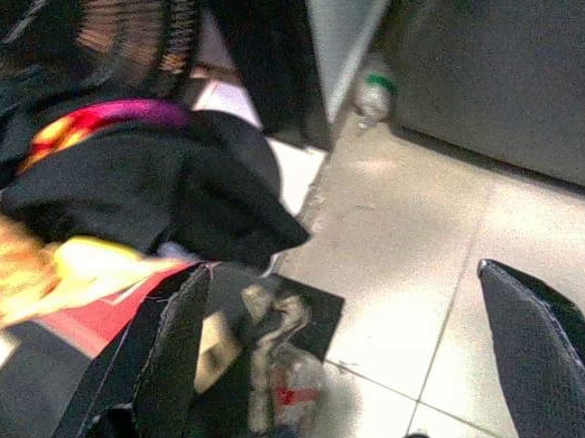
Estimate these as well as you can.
Relative to the camera, pixel (x=368, y=362) sits at a depth of 0.729 metres.
The camera sees pixel (x=510, y=400) at a depth of 0.094 metres.
Comparing pixel (x=581, y=259) and pixel (x=216, y=190), the more distant object is pixel (x=581, y=259).
Pixel (x=66, y=120) is at a depth of 0.296 metres.
